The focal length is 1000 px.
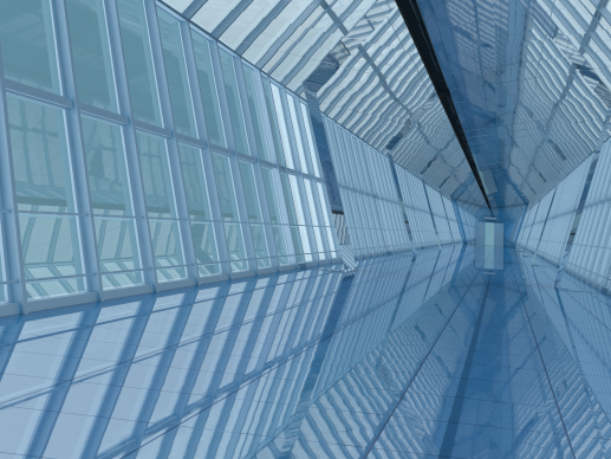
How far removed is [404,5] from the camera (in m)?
12.3

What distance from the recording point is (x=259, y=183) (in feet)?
73.6

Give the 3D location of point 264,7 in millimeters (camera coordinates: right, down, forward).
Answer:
(-618, -3148, 14605)

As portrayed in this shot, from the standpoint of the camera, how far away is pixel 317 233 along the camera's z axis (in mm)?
24732

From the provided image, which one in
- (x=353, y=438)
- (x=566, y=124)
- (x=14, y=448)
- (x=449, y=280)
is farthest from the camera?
(x=566, y=124)

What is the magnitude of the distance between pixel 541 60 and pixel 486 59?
4.37 feet

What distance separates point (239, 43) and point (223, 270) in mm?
4526

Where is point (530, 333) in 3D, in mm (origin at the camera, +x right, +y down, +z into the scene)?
(2615, 1122, 12597)

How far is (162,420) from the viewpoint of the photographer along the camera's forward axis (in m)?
5.89

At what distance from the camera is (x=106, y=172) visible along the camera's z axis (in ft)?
105

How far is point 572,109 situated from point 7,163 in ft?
56.3

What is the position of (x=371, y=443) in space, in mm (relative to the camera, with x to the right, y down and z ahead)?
(342, 1023, 5723)

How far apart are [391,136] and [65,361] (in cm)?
2886

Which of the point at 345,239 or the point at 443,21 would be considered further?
the point at 345,239

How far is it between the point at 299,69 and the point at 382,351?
13.0 meters

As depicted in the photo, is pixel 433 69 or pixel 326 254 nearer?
pixel 433 69

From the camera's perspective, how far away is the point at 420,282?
22.5 m

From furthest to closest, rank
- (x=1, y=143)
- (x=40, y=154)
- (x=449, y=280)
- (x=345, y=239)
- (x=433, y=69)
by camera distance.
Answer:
(x=40, y=154) > (x=345, y=239) > (x=449, y=280) > (x=433, y=69) > (x=1, y=143)

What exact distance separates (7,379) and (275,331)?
4.15 metres

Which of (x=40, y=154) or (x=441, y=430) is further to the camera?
(x=40, y=154)

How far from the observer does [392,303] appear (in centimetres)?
1569

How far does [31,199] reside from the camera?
33.2m

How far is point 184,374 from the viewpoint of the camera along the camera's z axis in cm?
752
